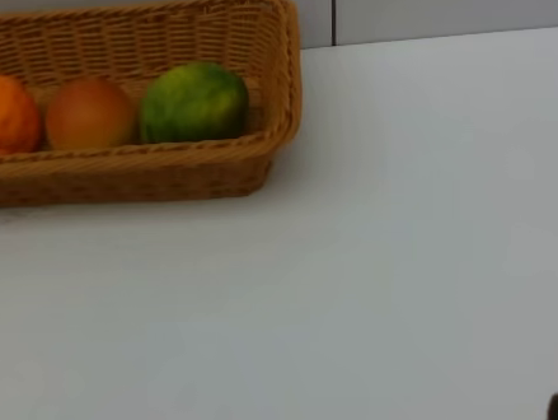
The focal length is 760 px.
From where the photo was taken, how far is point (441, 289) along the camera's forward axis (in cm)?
47.2

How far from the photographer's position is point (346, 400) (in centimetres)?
42.2

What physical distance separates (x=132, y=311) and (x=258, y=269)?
85mm

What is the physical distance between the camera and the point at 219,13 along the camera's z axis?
61.7 cm

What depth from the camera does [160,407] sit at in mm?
426

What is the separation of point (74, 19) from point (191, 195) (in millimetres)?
195

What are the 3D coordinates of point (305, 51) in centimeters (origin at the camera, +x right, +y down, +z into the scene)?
(2.2, -13.6, 67.2)

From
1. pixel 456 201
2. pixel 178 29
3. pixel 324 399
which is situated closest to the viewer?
pixel 324 399

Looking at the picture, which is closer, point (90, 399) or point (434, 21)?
point (90, 399)

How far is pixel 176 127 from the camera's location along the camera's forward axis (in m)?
0.52

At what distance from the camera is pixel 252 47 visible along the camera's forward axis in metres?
0.62

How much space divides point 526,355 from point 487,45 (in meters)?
0.31

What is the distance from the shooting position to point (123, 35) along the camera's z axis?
628mm

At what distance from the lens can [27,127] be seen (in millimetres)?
557

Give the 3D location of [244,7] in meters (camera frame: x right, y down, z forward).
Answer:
(-0.027, -0.159, 0.614)

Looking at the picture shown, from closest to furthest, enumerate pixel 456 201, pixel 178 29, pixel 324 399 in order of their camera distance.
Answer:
1. pixel 324 399
2. pixel 456 201
3. pixel 178 29

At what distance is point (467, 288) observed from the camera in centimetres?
47.2

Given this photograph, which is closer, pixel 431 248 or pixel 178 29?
pixel 431 248

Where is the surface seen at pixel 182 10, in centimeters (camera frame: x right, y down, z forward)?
(-7.7, -15.8, 61.6)

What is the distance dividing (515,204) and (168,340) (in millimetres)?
244

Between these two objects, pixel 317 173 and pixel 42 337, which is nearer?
pixel 42 337

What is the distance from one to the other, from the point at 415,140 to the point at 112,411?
29.4 centimetres

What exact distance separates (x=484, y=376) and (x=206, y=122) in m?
0.24
